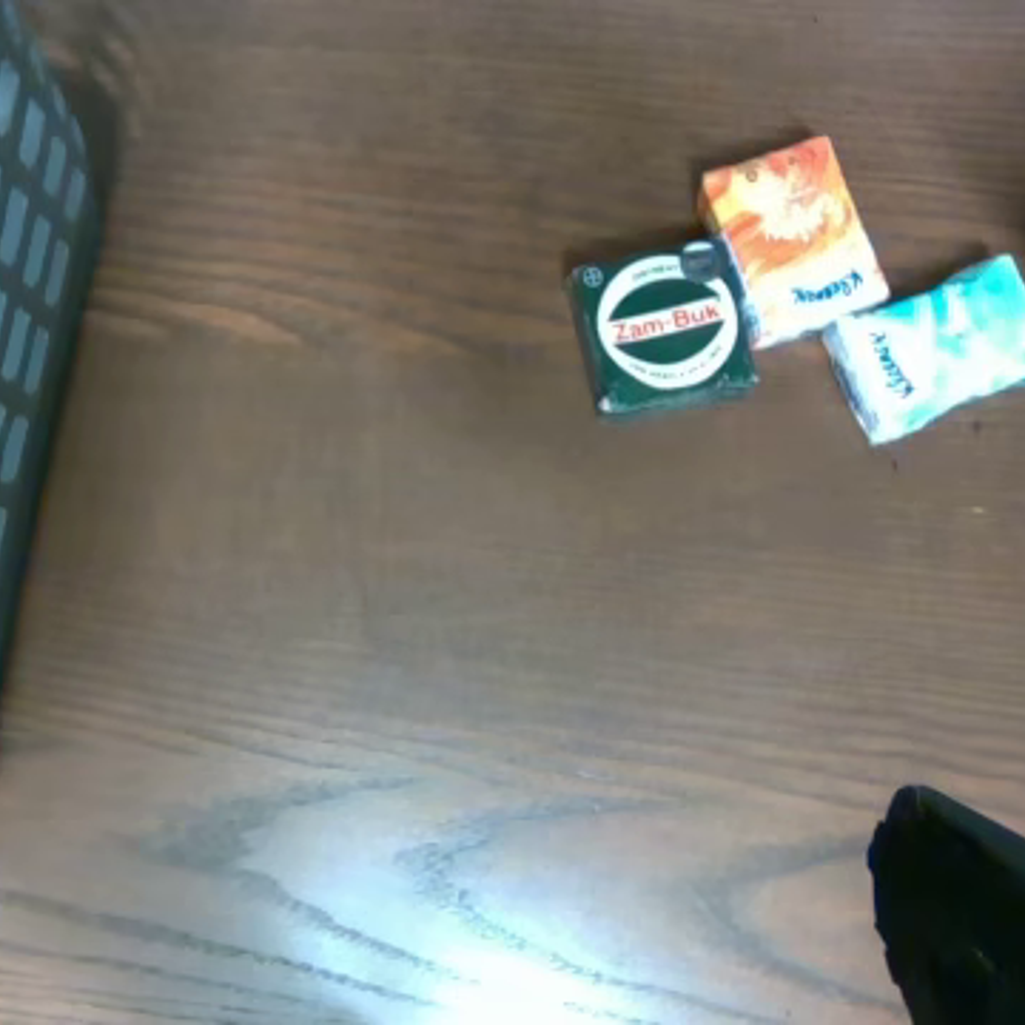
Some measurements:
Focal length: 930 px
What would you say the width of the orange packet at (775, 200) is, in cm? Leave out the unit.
4.9
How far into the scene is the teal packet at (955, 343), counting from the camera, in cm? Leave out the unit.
35.4
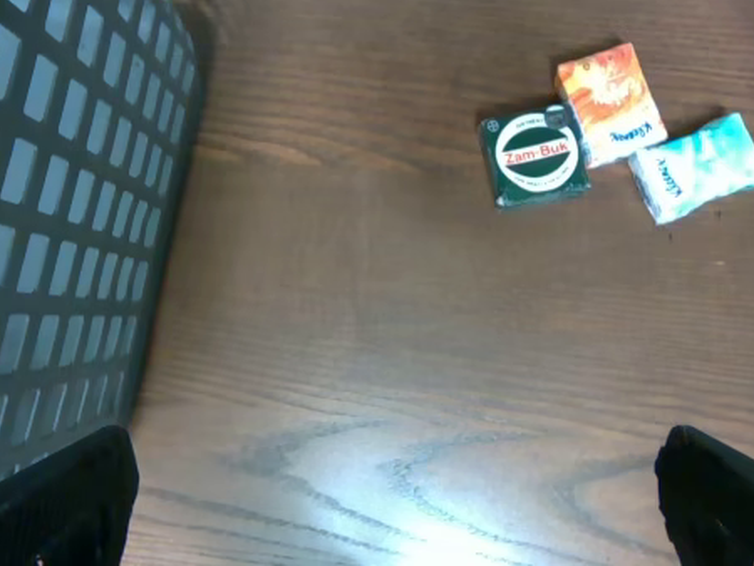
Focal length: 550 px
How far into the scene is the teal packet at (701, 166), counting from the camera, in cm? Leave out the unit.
35.4
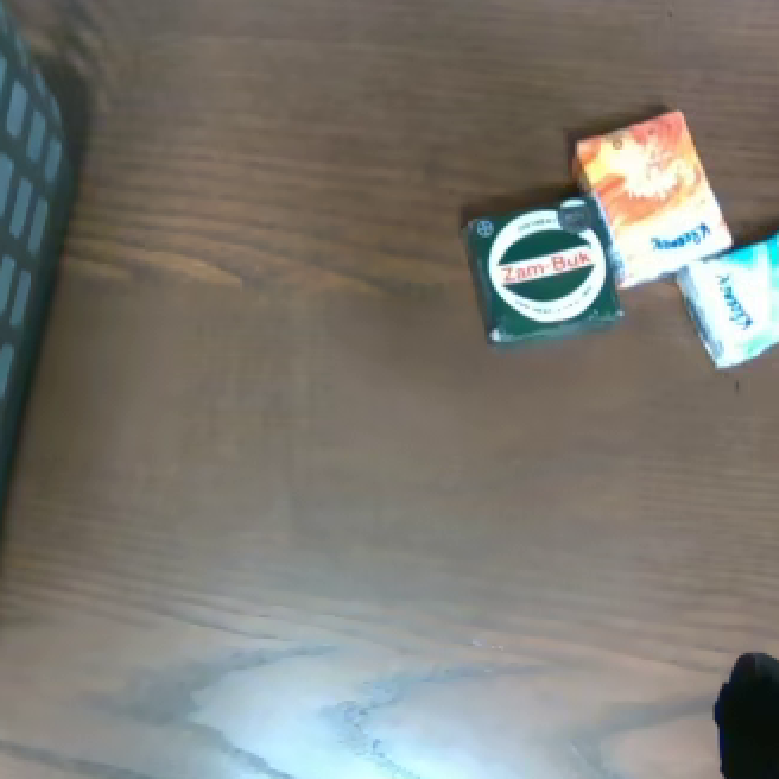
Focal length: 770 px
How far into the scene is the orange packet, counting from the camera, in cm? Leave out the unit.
37.2
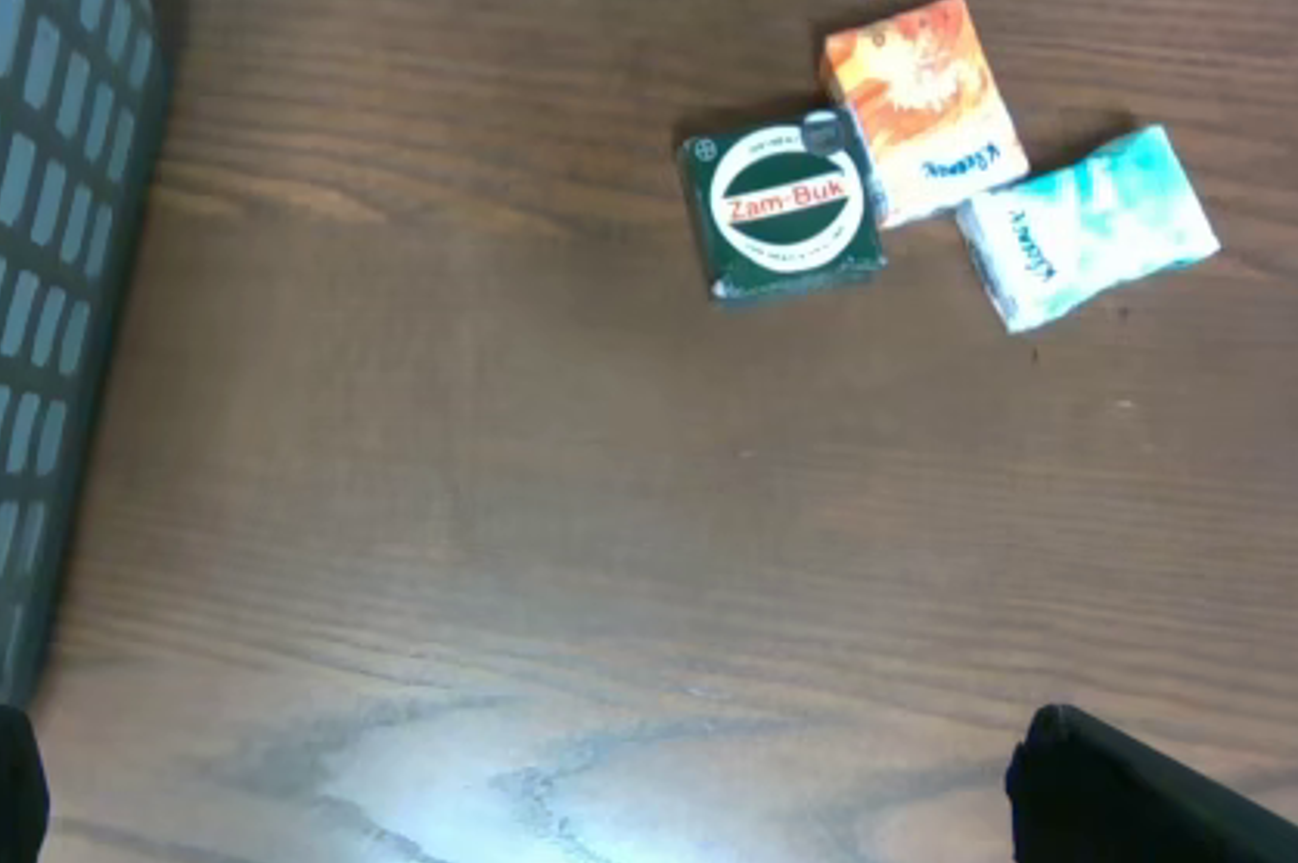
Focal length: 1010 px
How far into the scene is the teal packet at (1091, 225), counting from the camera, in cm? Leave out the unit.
35.4
